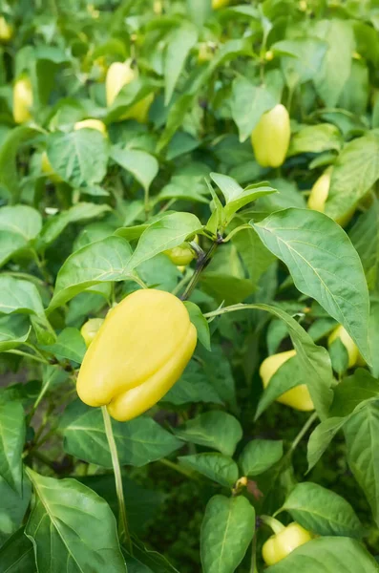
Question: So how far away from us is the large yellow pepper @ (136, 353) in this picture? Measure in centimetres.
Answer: 57.6 centimetres

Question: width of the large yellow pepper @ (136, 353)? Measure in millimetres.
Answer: 63 millimetres

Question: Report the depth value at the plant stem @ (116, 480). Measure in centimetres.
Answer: 63.1 centimetres

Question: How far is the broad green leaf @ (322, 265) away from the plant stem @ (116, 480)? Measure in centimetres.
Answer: 22.3 centimetres

